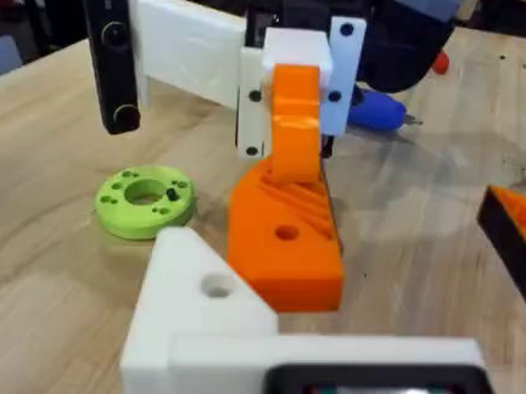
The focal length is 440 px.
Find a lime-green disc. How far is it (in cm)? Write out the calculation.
Pixel: (145, 200)
Opposite edges: (95, 202), (194, 202)
Apparent size = 194 - 95 = 99 px
Physical size ≈ 8.7 cm
Distance from the camera = focal length · physical size / apparent size = 440 · 8.7 / 99 = 38.7 cm
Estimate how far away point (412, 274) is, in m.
0.371
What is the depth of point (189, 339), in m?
0.105
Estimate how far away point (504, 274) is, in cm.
37.6
